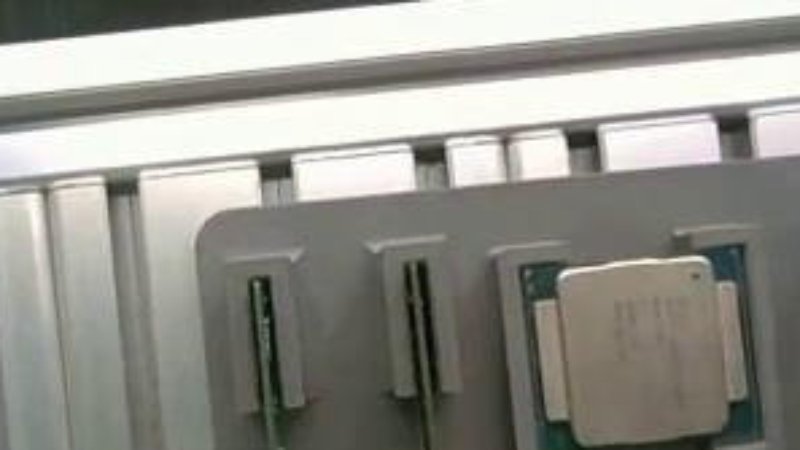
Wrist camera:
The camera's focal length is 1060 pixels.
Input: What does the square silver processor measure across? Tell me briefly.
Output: 3.8 cm
